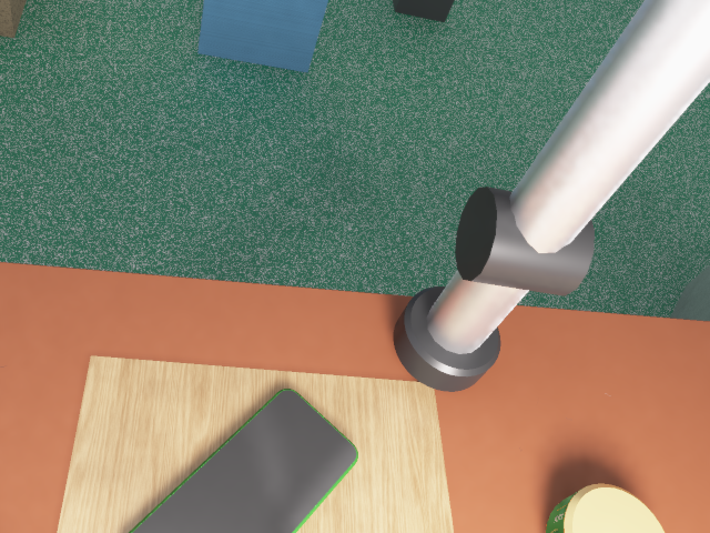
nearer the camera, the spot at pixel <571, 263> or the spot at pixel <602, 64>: The spot at pixel <602, 64>
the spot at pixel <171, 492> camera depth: 17.0 inches
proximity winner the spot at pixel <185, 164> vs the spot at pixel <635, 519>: The spot at pixel <635, 519>
